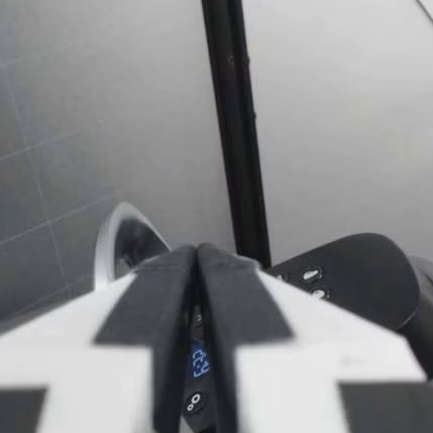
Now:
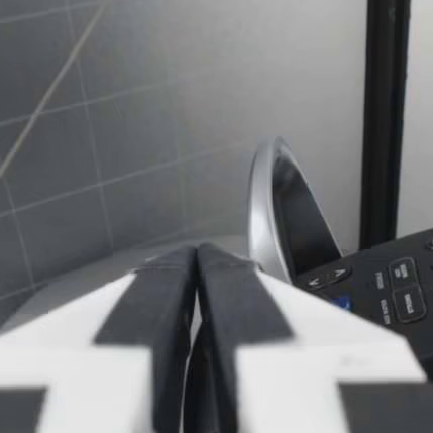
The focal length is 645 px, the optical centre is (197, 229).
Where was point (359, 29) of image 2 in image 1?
[206, 76]
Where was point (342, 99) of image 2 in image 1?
[201, 142]
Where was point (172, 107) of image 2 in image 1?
[33, 172]
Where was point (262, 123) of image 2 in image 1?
[127, 175]
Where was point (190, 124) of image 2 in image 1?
[54, 186]
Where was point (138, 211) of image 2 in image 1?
[15, 276]
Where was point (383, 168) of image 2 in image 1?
[249, 200]
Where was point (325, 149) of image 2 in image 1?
[192, 190]
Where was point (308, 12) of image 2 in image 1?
[154, 67]
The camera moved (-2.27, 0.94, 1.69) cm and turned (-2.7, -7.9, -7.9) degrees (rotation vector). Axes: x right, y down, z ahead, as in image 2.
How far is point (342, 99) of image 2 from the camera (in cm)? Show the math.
In image 1: (201, 142)
Lens distortion: small
With the camera's turn undone = (201, 142) rotated by (2.7, 7.9, 7.9) degrees = (305, 117)
Disparity in x = 305 - 342 = -37 px
Pixels from centre = 305 - 197 = 108 px
Depth = (focal length · move right - pixels from centre · move ahead) / disparity = (645 · (-2.27) - 108 · 1.69) / (-37) = (-1464.15 - 182.52) / (-37) = -1646.67 / (-37) = 44.5 cm
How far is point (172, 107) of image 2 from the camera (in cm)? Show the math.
In image 1: (33, 172)
Lens distortion: small
With the camera's turn undone = (33, 172) rotated by (2.7, 7.9, 7.9) degrees = (135, 127)
Disparity in x = 135 - 172 = -37 px
Pixels from centre = 135 - 197 = -62 px
Depth = (focal length · move right - pixels from centre · move ahead) / disparity = (645 · (-2.27) - (-62) · 1.69) / (-37) = (-1464.15 - (-104.78)) / (-37) = -1359.37 / (-37) = 36.7 cm
